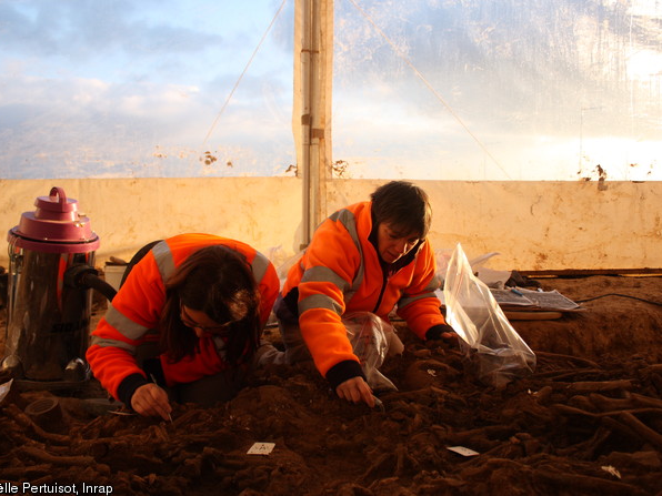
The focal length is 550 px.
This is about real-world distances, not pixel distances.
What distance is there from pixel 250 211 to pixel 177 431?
9.94 ft

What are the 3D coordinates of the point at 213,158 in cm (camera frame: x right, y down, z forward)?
(-101, -77, 468)

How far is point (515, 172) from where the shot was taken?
4775 millimetres

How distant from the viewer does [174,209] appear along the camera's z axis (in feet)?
15.5

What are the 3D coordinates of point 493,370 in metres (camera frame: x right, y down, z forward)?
(0.69, 0.51, 2.31)

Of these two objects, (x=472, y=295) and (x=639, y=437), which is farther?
(x=472, y=295)

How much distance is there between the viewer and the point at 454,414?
196 centimetres

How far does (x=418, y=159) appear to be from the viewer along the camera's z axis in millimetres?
4788

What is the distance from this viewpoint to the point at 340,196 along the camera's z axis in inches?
181

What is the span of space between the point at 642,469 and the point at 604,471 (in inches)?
3.4

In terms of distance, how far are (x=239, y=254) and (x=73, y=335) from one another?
1336 mm

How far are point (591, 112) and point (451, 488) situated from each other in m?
4.23

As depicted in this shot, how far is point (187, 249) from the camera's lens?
2002mm

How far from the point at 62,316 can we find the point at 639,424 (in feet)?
8.03

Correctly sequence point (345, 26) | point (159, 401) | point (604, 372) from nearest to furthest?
point (159, 401)
point (604, 372)
point (345, 26)

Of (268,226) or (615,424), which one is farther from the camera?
(268,226)

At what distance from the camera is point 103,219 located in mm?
4730

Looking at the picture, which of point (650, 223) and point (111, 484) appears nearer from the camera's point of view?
point (111, 484)

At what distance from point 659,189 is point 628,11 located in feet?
5.05

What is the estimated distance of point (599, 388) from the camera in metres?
1.99

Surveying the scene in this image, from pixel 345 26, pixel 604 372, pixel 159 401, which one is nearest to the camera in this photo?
pixel 159 401

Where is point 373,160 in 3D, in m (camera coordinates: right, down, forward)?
(0.37, -0.76, 4.74)

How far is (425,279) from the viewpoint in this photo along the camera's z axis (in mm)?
2729
